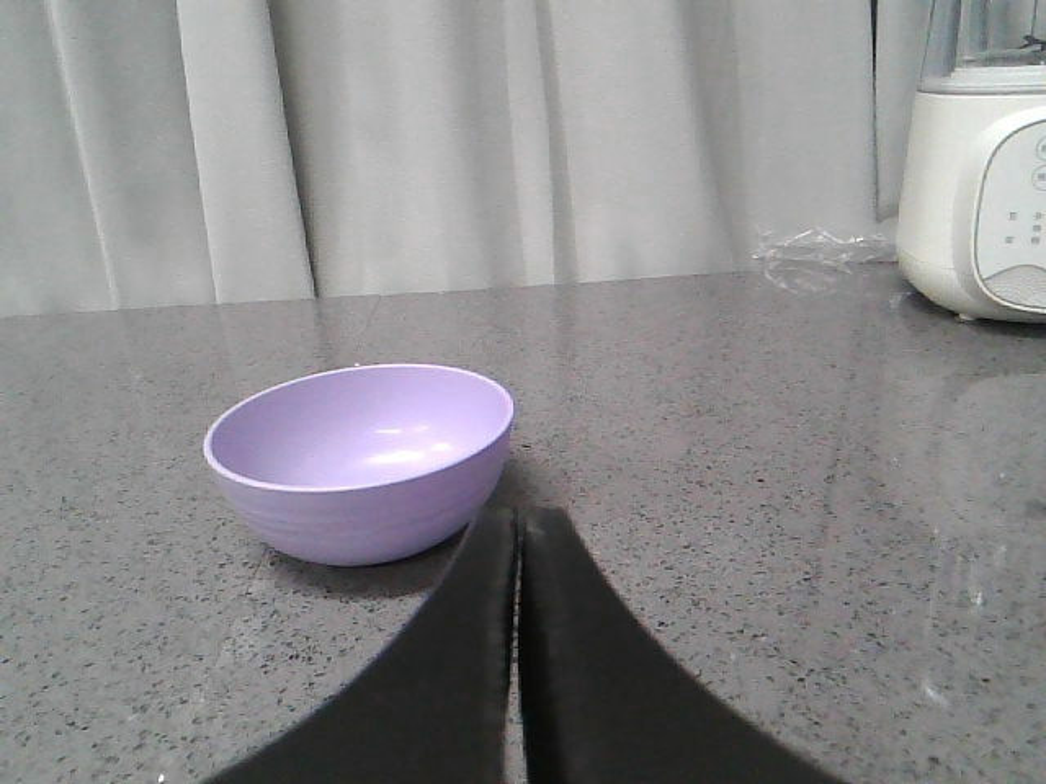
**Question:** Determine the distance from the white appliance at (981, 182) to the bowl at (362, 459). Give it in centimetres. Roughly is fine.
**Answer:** Roughly 45 centimeters in a straight line.

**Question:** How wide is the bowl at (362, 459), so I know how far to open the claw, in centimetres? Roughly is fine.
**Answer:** 12 centimeters wide.

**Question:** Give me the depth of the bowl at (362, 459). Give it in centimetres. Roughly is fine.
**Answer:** It's roughly 41 centimeters from the lens.

